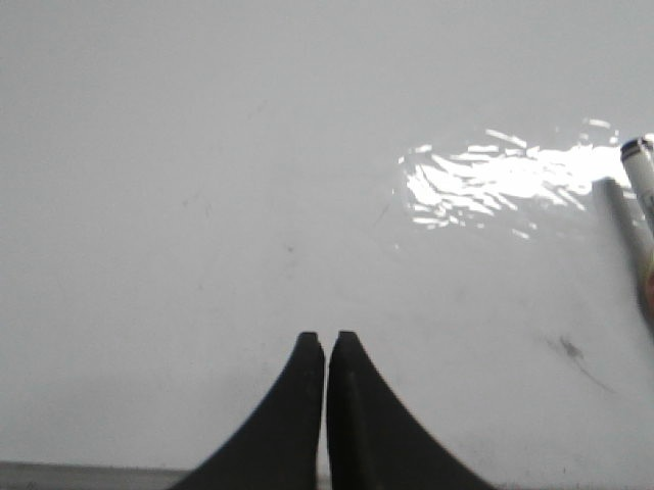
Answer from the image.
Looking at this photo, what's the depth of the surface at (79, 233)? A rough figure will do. 0.28 metres
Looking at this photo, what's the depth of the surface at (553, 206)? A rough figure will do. 0.26 metres
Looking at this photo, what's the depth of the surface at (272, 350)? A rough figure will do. 0.25 metres
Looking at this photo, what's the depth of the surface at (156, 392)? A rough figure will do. 0.24 metres
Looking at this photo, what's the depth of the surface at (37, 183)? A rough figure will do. 0.30 metres
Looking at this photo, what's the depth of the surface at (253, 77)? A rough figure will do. 0.32 metres
